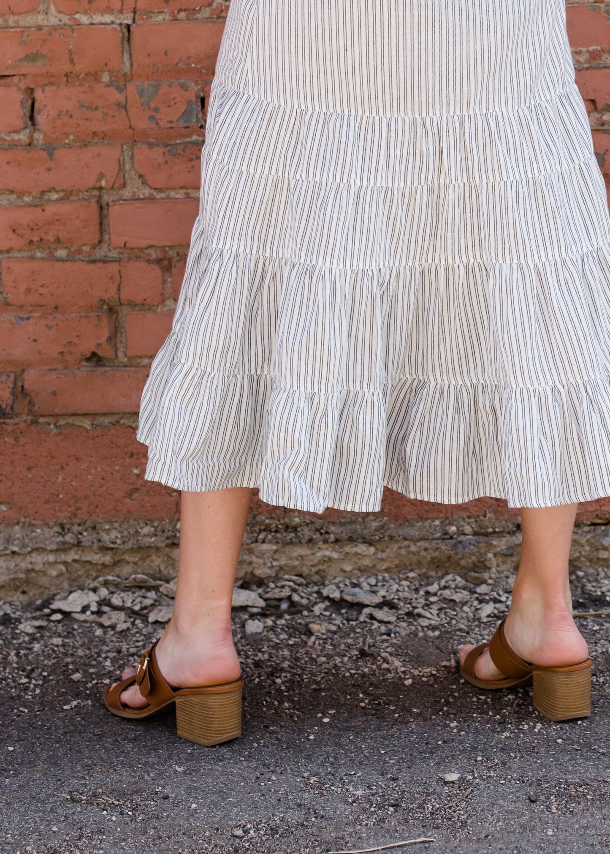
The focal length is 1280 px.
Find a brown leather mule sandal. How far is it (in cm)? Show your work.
Position in the image: (192, 704)
Edge pixels: (107, 686), (240, 722)
Size in the image = sqrt((240 - 107)**2 + (722 - 686)**2) = 138 px
Physical size ~ 14.8 cm
Depth = focal length * physical size / size in the image = 1280 * 14.8 / 138 = 137.3 cm
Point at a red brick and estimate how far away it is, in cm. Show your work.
Position in the image: (84, 390)
Edge pixels: (25, 393), (142, 387)
Size in the image = sqrt((142 - 25)**2 + (393 - 387)**2) = 117 px
Physical size ~ 15.5 cm
Depth = focal length * physical size / size in the image = 1280 * 15.5 / 117 = 169.6 cm
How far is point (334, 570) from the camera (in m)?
1.753
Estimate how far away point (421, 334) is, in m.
1.328
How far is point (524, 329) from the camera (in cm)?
127.1
